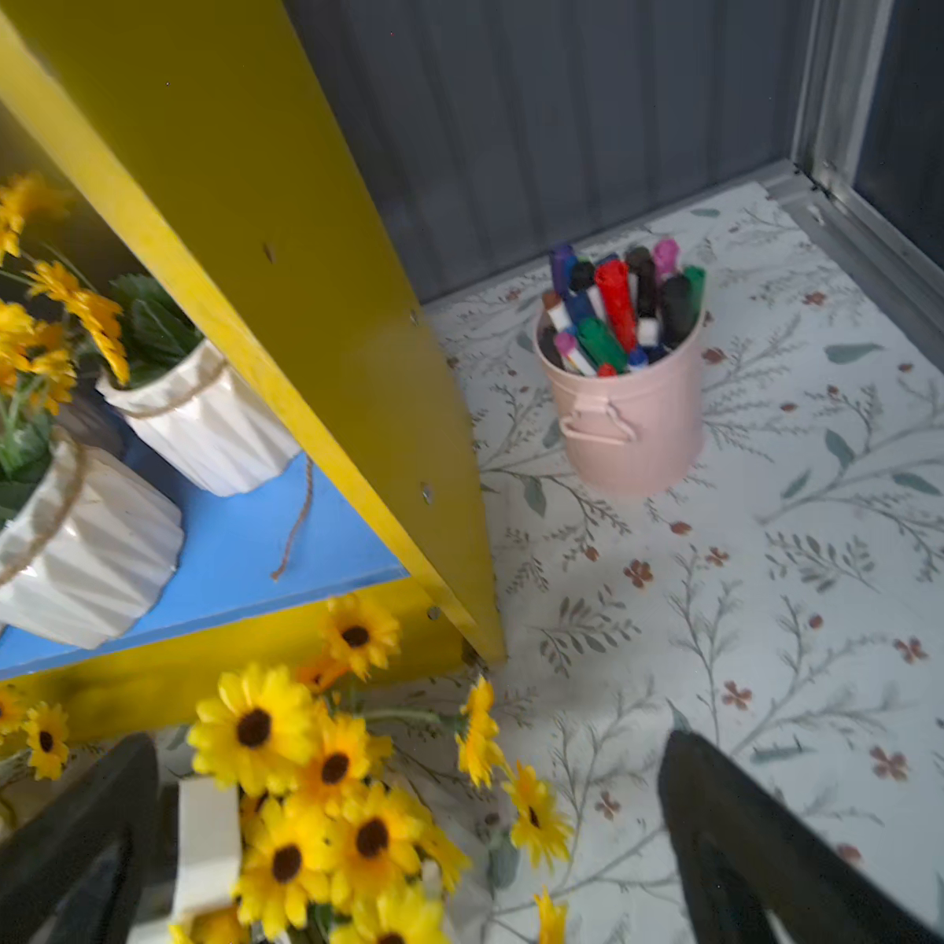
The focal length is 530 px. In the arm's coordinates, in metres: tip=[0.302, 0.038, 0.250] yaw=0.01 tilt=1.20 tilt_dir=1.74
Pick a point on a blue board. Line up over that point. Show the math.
Blue board: at (223, 588)
Spot straight below the gripper: (603, 882)
Error right in the image ≈ -0.152 m
Error up in the image ≈ 0.110 m
Image right, in the arm's axes = (cos(yaw), sin(yaw)) = (cos(0.01), sin(0.01)) = (1.000, 0.010)
Image up, in the arm's axes = (-sin(yaw), cos(yaw)) = (-0.010, 1.000)
Move = error right * image right + error up * image up = -0.152 * (1.000, 0.010) + 0.110 * (-0.010, 1.000) = (-0.153, 0.108) m
New position = tip + move = (0.302, 0.038) + (-0.153, 0.108) = (0.149, 0.146) m
Length of the move = sqrt((-0.153)^2 + 0.108^2) = 0.187 m
Lined up before the move (within 0.02 m)? 0.187 >= 0.02, so no
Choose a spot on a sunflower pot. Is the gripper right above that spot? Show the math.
Sunflower pot: at (71, 572)
Spot straight below the gripper: (603, 882)
Error right in the image ≈ -0.199 m
Error up in the image ≈ 0.101 m
Image right, in the arm's axes = (cos(yaw), sin(yaw)) = (cos(0.01), sin(0.01)) = (1.000, 0.010)
Image up, in the arm's axes = (-sin(yaw), cos(yaw)) = (-0.010, 1.000)
Move = error right * image right + error up * image up = -0.199 * (1.000, 0.010) + 0.101 * (-0.010, 1.000) = (-0.200, 0.099) m
New position = tip + move = (0.302, 0.038) + (-0.200, 0.099) = (0.102, 0.137) m
Length of the move = sqrt((-0.200)^2 + 0.099^2) = 0.223 m
Lined up (within 0.02 m)? 0.223 >= 0.02, so no
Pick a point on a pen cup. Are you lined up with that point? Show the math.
Pen cup: at (632, 418)
Spot straight below the gripper: (603, 882)
Error right in the image ≈ 0.069 m
Error up in the image ≈ 0.195 m
Image right, in the arm's axes = (cos(yaw), sin(yaw)) = (cos(0.01), sin(0.01)) = (1.000, 0.010)
Image up, in the arm's axes = (-sin(yaw), cos(yaw)) = (-0.010, 1.000)
Move = error right * image right + error up * image up = 0.069 * (1.000, 0.010) + 0.195 * (-0.010, 1.000) = (0.067, 0.196) m
New position = tip + move = (0.302, 0.038) + (0.067, 0.196) = (0.369, 0.234) m
Length of the move = sqrt(0.067^2 + 0.196^2) = 0.207 m
Lined up (within 0.02 m)? 0.207 >= 0.02, so no
